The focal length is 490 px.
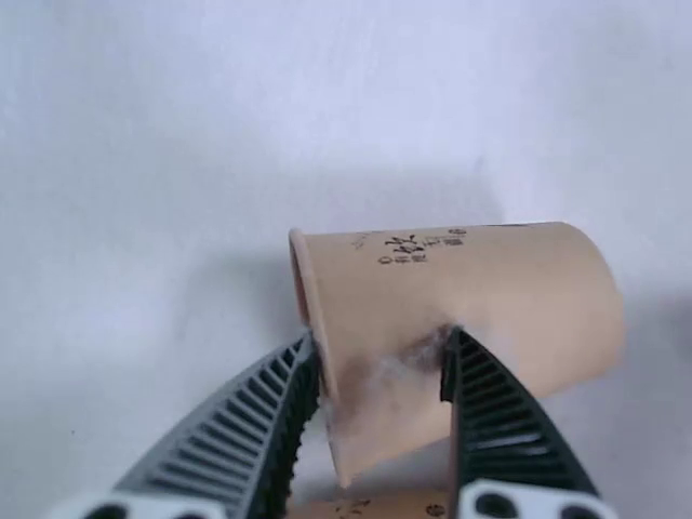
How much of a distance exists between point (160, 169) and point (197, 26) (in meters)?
0.052

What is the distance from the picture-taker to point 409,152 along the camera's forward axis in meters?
0.176

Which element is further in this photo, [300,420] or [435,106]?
[435,106]

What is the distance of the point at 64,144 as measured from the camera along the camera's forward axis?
0.171 meters

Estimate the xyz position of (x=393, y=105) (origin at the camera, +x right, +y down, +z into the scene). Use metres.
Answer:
(0.017, -0.056, 0.175)

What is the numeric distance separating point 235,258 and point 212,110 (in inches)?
2.08

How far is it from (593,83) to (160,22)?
0.155 metres

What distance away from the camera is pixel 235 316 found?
0.173 meters

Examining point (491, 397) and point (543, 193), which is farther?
point (543, 193)

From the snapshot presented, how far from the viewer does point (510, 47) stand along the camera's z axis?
176mm

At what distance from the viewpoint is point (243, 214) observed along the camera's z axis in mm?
173

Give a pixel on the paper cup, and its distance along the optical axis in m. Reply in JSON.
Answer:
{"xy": [487, 303], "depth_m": 0.135}

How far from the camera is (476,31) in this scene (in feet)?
0.574

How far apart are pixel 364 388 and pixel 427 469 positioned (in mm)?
76

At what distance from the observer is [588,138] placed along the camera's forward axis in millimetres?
177

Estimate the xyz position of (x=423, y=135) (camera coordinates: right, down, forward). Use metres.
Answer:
(0.027, -0.045, 0.176)

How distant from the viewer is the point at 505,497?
7.1 cm

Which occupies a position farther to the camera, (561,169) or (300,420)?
(561,169)
